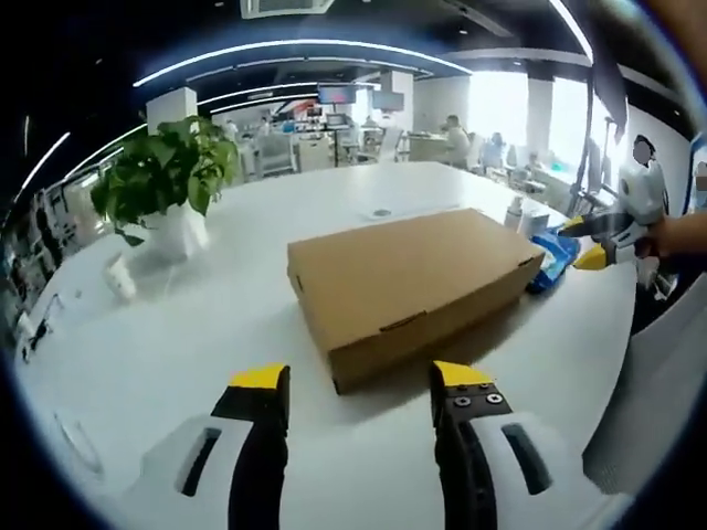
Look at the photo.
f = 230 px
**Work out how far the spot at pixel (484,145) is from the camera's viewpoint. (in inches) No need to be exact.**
The estimated depth of the spot at pixel (484,145) from the camera is 142 in.

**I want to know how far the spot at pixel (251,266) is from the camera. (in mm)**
Relative to the camera, the spot at pixel (251,266) sits at a depth of 383 mm.

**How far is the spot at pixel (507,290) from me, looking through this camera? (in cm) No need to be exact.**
Relative to the camera, the spot at pixel (507,290) sits at a depth of 23 cm.

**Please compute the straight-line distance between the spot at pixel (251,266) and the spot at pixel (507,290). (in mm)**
Measured in 3D, the distance from the spot at pixel (251,266) to the spot at pixel (507,290) is 397 mm.

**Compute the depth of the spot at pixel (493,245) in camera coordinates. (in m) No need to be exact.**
The spot at pixel (493,245) lies at roughly 0.25 m from the camera.

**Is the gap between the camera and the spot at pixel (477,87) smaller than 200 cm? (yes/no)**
no

